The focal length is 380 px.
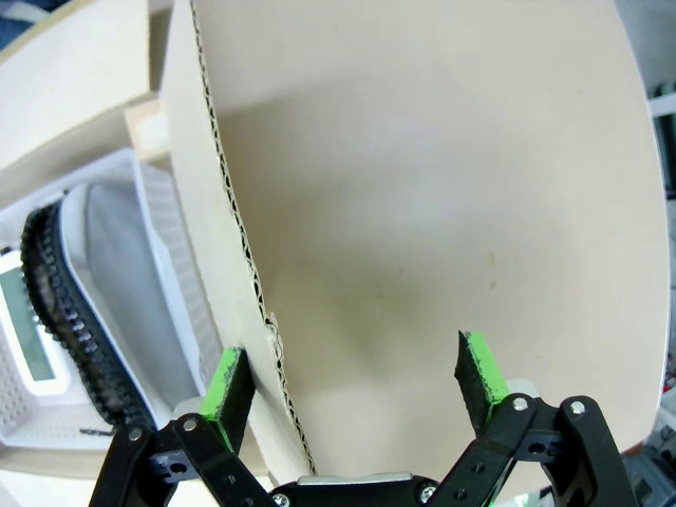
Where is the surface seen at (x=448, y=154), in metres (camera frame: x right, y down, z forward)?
(0.089, -0.087, 0.298)

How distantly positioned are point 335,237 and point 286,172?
0.213ft

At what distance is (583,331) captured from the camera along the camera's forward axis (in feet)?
1.05

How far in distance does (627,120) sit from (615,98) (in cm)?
2.6

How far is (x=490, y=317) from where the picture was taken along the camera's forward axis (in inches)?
12.53

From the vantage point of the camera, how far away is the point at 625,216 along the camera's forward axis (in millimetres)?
301

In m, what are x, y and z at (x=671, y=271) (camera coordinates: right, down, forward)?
(0.377, 0.012, 0.320)

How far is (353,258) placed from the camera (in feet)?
1.02

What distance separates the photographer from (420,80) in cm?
28.9

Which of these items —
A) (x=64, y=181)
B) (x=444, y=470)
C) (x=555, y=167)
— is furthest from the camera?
(x=444, y=470)

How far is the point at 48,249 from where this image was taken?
19.8 centimetres

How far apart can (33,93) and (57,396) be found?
0.32 m

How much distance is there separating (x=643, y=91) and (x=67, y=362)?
661 mm

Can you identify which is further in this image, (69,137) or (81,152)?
(81,152)

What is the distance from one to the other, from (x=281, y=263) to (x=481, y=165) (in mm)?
184

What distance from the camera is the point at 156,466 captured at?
90mm

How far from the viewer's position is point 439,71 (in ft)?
0.94

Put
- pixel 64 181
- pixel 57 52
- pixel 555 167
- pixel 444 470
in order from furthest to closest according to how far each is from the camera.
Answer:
pixel 444 470 → pixel 555 167 → pixel 64 181 → pixel 57 52

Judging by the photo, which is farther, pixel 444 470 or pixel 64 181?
pixel 444 470

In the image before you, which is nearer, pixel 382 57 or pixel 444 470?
pixel 382 57

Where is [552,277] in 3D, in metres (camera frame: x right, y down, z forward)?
(0.193, 0.014, 0.312)

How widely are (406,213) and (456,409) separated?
0.19m

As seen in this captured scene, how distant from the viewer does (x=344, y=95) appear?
29.1 cm
